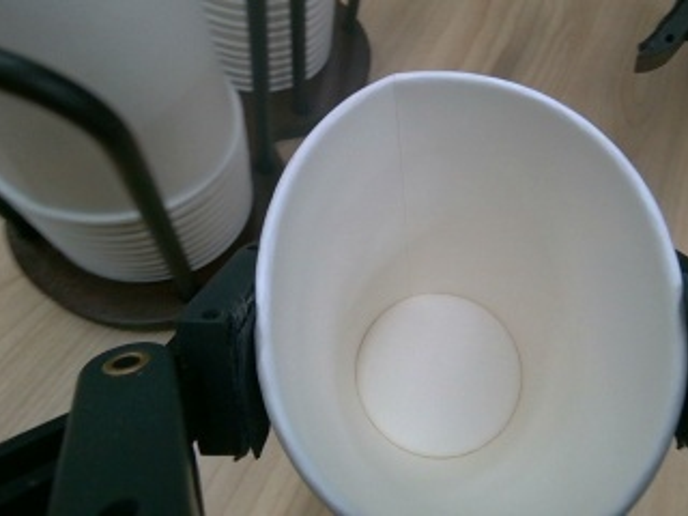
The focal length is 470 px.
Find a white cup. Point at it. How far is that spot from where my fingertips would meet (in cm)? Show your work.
Where the fingertips would meet: at (444, 289), depth ≈ 11.4 cm
White cup: at (471, 338), depth ≈ 12.6 cm
Forward = object depth − fingertip depth = 12.6 − 11.4 = 1.2 cm
Right of the fingertips ≈ 0.9 cm
Down from the fingertips ≈ 1.4 cm
Straight-line distance = √(forward² + right² + down²) = √(1.2² + 0.9² + 1.4²) = 2.1 cm
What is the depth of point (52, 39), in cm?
9.0
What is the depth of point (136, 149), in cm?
9.3
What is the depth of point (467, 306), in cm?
13.0
